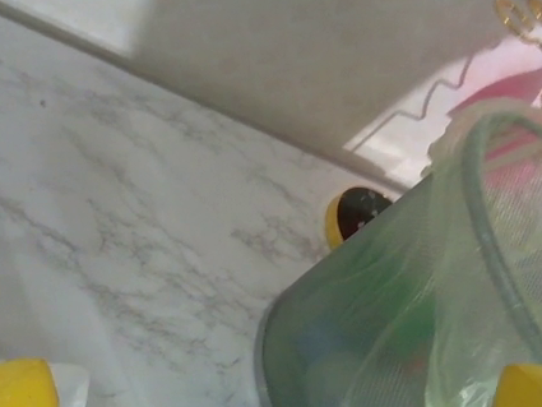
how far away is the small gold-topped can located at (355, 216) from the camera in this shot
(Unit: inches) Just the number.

25.4

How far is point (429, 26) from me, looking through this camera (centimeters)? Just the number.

56.0

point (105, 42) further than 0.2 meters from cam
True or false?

True

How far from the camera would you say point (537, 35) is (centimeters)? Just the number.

57.0

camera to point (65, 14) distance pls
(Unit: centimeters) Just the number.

54.7

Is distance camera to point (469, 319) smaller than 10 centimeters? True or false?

False

